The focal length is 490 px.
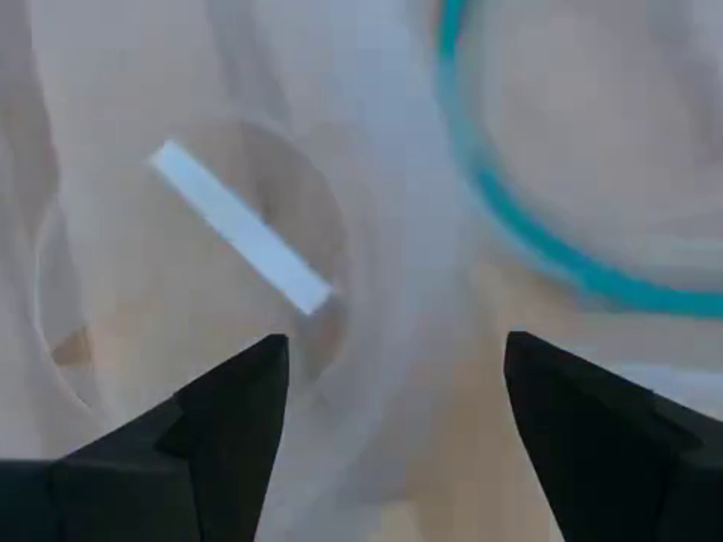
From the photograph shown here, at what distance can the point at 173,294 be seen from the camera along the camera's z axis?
16.0cm

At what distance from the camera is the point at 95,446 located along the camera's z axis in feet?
0.20

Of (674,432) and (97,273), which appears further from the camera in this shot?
(97,273)

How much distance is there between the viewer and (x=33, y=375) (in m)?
0.16

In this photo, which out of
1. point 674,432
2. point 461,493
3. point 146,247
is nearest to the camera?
point 674,432

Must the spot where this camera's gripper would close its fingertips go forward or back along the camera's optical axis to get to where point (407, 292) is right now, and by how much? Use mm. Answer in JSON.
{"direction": "forward", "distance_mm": 43}

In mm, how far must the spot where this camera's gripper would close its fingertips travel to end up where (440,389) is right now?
43

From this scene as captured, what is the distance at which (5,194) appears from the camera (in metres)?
0.17

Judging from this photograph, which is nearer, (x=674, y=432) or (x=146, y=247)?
(x=674, y=432)

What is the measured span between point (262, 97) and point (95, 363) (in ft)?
0.35

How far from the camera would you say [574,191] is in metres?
0.15

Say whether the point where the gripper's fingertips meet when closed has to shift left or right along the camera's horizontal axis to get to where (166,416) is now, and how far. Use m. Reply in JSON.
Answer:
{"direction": "left", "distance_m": 0.036}

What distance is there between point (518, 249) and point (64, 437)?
15.7 cm

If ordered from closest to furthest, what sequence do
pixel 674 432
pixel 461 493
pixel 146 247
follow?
pixel 674 432 → pixel 461 493 → pixel 146 247

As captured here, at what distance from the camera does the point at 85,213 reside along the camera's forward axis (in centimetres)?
16.8

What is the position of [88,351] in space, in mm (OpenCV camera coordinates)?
(-90, 27, 159)

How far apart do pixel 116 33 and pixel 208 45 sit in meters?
0.04

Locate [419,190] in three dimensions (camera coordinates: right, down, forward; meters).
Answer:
(0.019, -0.026, 0.158)

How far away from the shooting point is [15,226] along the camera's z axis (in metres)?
0.17

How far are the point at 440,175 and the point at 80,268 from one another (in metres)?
0.12

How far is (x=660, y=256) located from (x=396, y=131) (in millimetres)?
90

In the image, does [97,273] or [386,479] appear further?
[97,273]

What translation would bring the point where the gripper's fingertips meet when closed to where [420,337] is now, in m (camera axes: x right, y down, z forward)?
(0.009, 0.001, 0.040)

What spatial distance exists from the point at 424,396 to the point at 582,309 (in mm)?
54

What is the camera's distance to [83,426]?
0.509 ft

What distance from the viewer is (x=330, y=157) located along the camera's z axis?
16.2 centimetres

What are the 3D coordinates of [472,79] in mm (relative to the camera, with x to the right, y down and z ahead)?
(37, -63, 162)
